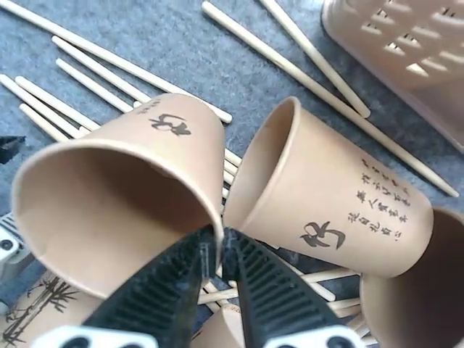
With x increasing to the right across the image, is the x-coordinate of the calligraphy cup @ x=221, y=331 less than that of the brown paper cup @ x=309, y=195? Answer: yes
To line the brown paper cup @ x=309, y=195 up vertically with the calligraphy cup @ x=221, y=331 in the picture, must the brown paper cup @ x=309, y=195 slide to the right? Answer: no
